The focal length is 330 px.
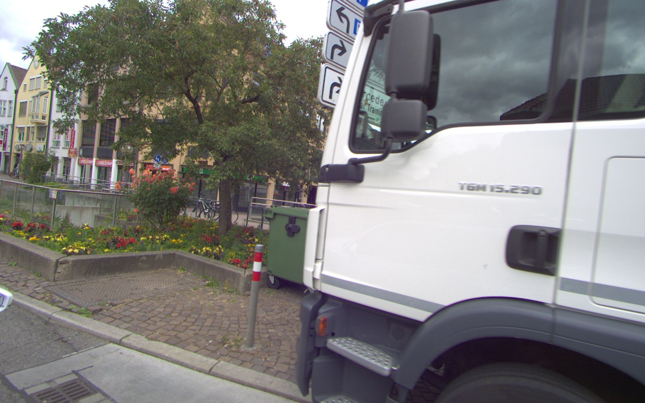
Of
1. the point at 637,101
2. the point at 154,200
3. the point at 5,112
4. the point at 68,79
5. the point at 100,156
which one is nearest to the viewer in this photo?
the point at 637,101

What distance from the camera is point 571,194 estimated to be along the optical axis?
50.8 inches

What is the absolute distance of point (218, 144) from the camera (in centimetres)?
548

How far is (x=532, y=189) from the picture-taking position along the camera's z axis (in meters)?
1.31

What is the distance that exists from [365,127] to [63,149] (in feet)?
159

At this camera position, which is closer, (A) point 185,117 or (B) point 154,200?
(A) point 185,117

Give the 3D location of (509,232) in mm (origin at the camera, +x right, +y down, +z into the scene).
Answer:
(752, 86, 1346)

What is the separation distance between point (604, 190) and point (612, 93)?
406mm

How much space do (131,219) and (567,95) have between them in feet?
40.4

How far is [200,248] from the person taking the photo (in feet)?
21.9

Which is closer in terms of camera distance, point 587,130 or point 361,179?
point 587,130

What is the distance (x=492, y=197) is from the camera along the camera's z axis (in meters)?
1.40

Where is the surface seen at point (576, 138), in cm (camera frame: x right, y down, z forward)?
(94, -26, 123)

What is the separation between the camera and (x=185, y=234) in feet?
26.1

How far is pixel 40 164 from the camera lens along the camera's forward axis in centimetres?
3139

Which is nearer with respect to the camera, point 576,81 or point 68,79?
point 576,81

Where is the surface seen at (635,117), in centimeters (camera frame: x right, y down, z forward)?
(120, -35, 128)

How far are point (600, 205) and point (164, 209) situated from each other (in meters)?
8.29

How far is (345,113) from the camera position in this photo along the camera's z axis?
6.17ft

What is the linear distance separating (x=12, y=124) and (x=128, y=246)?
58820mm

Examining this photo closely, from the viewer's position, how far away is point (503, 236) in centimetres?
135

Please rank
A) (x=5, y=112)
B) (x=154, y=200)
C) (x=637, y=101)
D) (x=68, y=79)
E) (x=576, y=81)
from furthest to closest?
1. (x=5, y=112)
2. (x=154, y=200)
3. (x=68, y=79)
4. (x=637, y=101)
5. (x=576, y=81)

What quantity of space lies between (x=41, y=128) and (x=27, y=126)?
3389mm
